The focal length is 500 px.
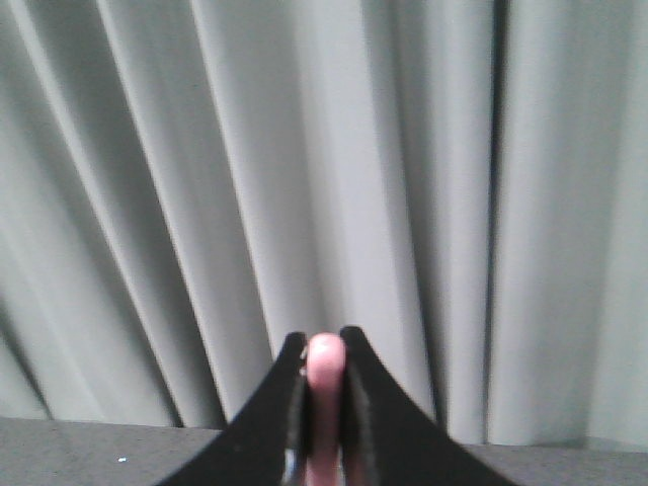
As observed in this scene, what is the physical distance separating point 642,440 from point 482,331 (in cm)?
22.9

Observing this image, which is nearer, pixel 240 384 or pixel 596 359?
pixel 596 359

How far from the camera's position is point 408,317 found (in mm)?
527

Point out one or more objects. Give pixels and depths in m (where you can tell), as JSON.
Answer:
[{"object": "chopstick", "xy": [325, 404]}, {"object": "grey curtain", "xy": [405, 152], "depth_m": 0.488}]

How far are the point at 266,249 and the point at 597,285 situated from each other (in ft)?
1.12

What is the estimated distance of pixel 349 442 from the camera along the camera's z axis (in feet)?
0.23

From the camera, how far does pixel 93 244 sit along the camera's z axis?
1.936 ft

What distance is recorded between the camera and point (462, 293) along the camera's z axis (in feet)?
1.64

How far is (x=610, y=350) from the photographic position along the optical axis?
1.782 ft

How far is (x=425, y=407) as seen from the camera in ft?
1.91

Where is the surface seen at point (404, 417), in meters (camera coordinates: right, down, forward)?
(0.013, 0.028, 0.076)

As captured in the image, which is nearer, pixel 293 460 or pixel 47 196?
pixel 293 460

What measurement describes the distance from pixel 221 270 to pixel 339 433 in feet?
1.68

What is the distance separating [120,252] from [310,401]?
53.4 cm

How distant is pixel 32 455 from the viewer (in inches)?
26.15

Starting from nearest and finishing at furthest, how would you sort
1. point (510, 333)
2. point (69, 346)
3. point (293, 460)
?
1. point (293, 460)
2. point (510, 333)
3. point (69, 346)

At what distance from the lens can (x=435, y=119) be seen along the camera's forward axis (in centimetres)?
44.9

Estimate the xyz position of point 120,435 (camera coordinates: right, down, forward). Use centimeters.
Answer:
(-26.7, 27.4, 67.3)
